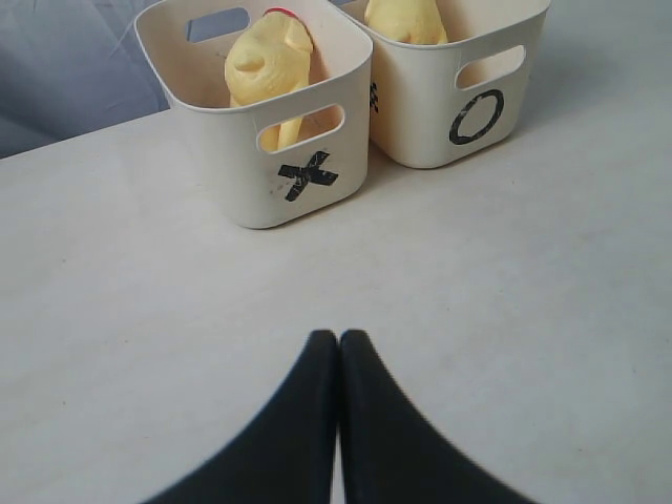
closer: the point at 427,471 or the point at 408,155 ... the point at 427,471
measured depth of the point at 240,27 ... 627 mm
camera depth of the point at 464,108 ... 495 mm
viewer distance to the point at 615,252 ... 449 mm
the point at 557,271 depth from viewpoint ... 439 mm
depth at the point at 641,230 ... 465 mm
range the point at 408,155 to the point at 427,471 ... 486 mm
